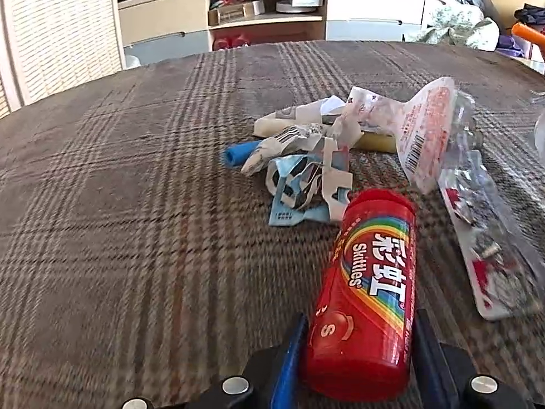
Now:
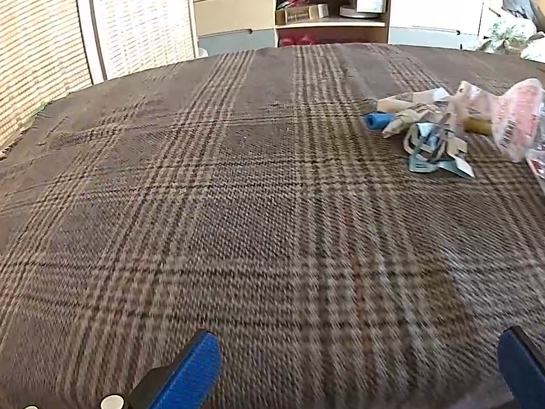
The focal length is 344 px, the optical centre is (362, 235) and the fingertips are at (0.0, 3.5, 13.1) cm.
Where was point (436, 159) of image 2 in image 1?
[304, 205]
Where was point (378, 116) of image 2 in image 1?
[239, 148]
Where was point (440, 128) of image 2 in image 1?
[307, 162]
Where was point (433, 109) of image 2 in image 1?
[308, 132]
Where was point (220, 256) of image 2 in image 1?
[49, 360]
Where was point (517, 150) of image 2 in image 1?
[424, 178]
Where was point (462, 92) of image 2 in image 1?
[352, 102]
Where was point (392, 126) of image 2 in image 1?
[249, 163]
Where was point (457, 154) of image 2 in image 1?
[336, 193]
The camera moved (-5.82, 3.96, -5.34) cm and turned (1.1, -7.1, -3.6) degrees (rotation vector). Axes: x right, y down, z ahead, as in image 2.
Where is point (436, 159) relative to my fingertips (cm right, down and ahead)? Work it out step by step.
In image 1: (304, 205)
Lens distortion: small
Without the rotation = (304, 205) rotated by (-1.1, 7.1, 3.6) degrees = (349, 210)
Disparity in x = 349 - 436 = -87 px
Pixels from centre = 349 - 362 = -13 px
Depth = (focal length * move right - pixels from centre * move ahead) / disparity = (344 * (-5.82) - (-13) * (-5.34)) / (-87) = (-2002.08 - 69.42) / (-87) = -2071.5 / (-87) = 23.8 cm
Right of the camera: about 5.3 cm
Down from the camera: about -5.4 cm
Offset = (right, down, depth) - fingertips = (5.3, -5.4, 23.8) - (0.0, 3.5, 13.1) = (5.3, -8.9, 10.7) cm
Between the fingers? no
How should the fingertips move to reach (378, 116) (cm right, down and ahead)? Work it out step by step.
In image 1: (239, 148)
Lens distortion: too large to triangulate
Estimated depth: about 25.3 cm
Right of the camera: about 1.2 cm
Down from the camera: about -9.1 cm
Offset = (right, down, depth) - fingertips = (1.2, -9.1, 25.3) - (0.0, 3.5, 13.1) = (1.2, -12.6, 12.2) cm
Between the fingers? no
